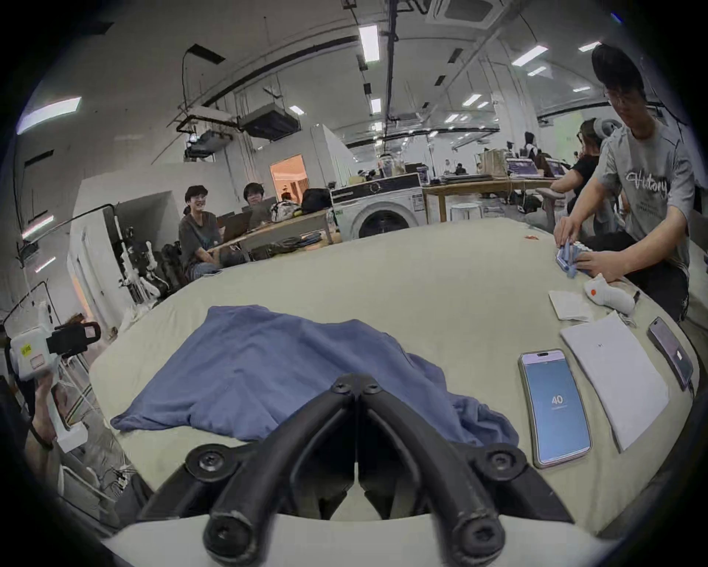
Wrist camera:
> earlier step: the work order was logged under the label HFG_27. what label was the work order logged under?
HFG_27
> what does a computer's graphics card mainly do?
renders images for the display
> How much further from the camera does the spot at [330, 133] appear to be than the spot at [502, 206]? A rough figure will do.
1.9m.
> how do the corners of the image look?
black, with fisheye distortion
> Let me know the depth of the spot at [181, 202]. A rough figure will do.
3.7m.
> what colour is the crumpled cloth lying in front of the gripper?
the cloth is a muted blue.
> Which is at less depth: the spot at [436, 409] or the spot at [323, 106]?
The spot at [436, 409].
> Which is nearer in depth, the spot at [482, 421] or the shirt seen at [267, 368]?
The spot at [482, 421].
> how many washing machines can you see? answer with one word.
one
